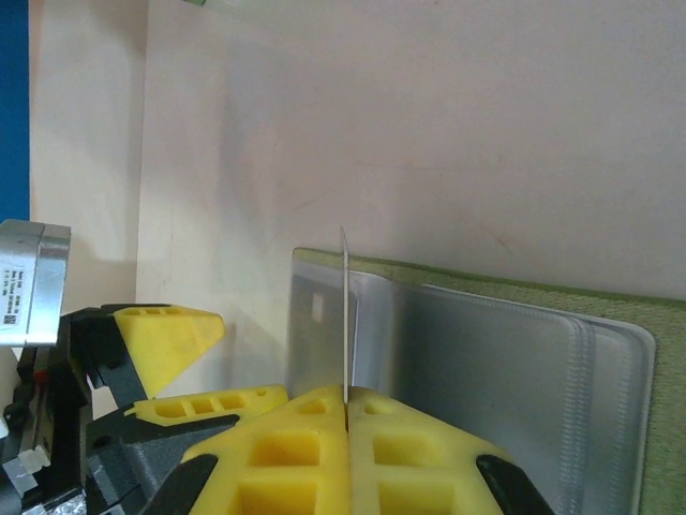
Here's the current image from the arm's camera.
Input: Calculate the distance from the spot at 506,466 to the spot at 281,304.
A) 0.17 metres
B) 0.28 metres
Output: A
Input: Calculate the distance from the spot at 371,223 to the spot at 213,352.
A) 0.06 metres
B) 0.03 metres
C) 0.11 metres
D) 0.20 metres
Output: D
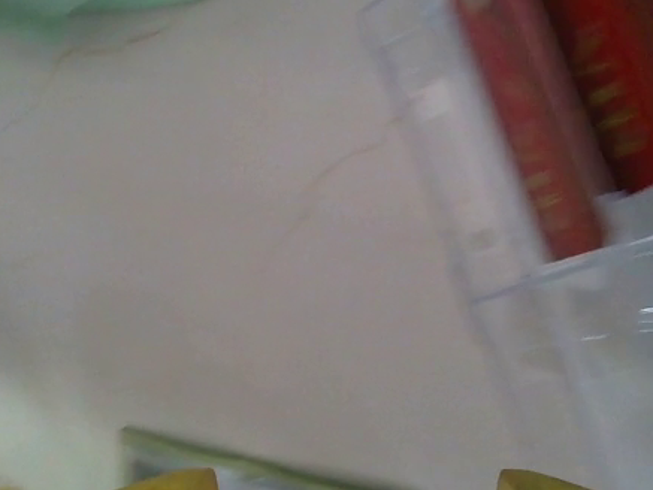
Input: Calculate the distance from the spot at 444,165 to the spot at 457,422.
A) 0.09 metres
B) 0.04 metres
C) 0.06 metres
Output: A
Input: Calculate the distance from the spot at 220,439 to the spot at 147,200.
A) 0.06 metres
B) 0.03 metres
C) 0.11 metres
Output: C
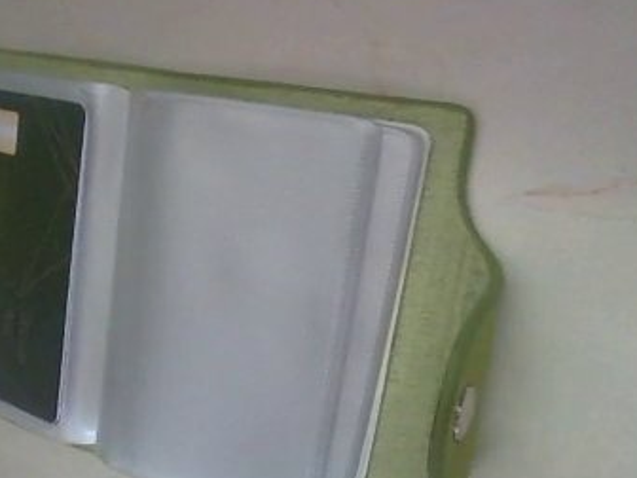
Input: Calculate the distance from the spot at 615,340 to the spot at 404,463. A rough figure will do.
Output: 0.05 metres.
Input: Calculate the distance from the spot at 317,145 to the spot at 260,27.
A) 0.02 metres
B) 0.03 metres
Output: B
